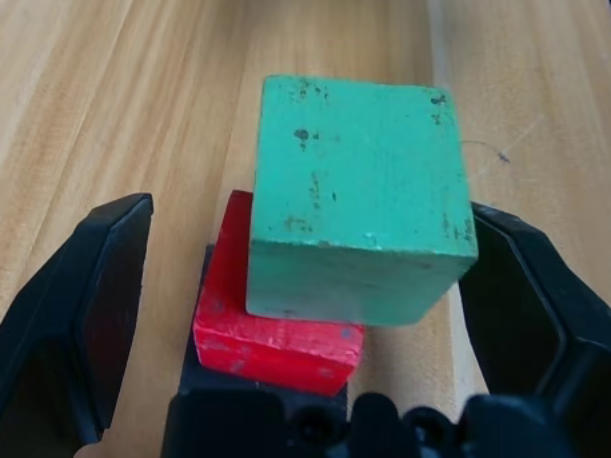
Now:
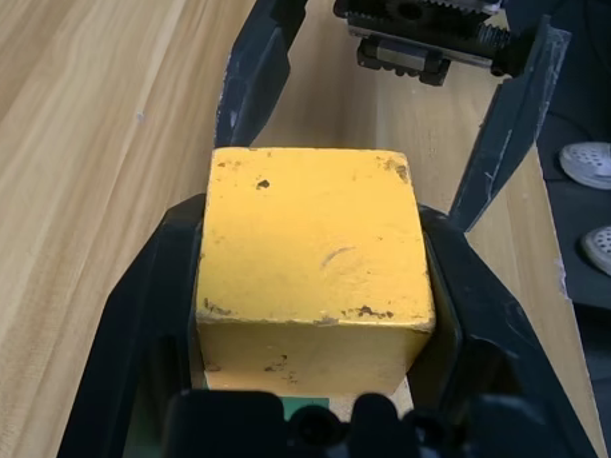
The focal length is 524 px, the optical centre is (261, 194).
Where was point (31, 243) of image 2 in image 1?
[19, 91]
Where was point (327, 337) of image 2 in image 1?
moved
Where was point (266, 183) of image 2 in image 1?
moved
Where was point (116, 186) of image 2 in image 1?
[122, 33]
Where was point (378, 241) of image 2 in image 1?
moved
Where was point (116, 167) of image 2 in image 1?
[121, 14]
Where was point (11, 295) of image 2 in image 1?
out of view
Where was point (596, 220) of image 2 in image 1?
hidden
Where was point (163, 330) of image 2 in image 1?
on the gripper
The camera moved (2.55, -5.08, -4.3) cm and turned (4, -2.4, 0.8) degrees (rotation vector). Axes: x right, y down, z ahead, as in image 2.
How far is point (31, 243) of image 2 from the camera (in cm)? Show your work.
Same point in image 1: (19, 91)
Lens distortion: small
Without the rotation = (19, 91) rotated by (-4, 2.4, -0.8) degrees = (46, 133)
Shift in y = 133 - 243 = -110 px
Pixels from centre = 133 - 194 = -61 px
Depth = (focal length × move down - pixels from centre × move ahead) / shift = (524 × (-5.08) - (-61) × (-4.3)) / (-110) = (-2661.92 - 262.3) / (-110) = -2924.22 / (-110) = 26.6 cm
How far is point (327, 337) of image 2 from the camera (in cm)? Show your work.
Same point in image 1: it moved, so can't triangulate
Depth by eye ≈ 8.9 cm
